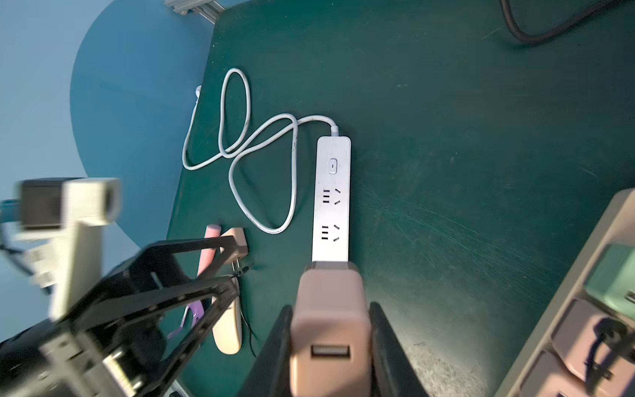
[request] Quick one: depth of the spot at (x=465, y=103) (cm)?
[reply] roughly 27.0 centimetres
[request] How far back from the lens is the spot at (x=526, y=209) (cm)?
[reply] roughly 23.5 centimetres
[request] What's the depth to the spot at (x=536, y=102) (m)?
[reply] roughly 0.236 metres
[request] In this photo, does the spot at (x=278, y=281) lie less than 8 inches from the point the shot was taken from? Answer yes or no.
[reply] no
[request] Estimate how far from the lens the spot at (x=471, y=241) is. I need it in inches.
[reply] roughly 10.1 inches
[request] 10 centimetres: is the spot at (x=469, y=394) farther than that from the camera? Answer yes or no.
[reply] yes
